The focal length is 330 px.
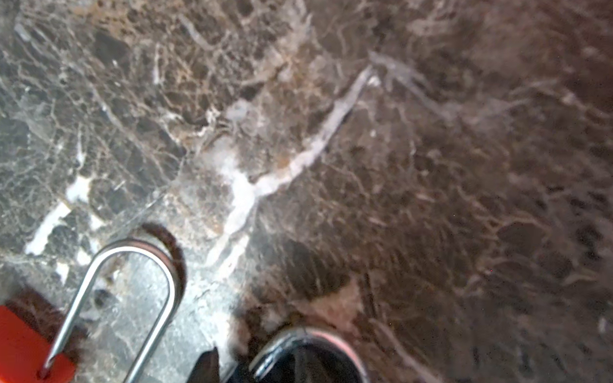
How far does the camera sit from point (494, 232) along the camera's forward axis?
9.2 cm

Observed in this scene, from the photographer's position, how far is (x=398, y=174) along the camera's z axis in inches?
3.63

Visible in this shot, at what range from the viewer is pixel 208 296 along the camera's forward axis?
0.103m

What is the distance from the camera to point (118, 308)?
0.352ft

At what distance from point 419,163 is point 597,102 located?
0.127ft

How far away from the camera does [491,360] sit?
0.097 meters

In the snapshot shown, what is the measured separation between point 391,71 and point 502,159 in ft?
0.110

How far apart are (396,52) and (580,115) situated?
0.043 meters

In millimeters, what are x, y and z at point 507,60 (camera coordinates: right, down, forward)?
(47, -29, 86)

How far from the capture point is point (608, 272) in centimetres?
9.2

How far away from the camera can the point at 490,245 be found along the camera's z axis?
93 mm

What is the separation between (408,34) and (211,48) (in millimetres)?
53

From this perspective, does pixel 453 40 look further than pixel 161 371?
No

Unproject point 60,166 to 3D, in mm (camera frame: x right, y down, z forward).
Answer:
(-85, -8, 102)

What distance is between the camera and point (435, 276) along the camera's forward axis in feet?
0.313

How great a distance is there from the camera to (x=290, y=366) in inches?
4.02

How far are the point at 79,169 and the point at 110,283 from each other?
0.038 metres

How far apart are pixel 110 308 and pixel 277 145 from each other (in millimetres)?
79

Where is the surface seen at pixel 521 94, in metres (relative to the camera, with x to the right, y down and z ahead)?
(0.050, -0.022, 0.087)
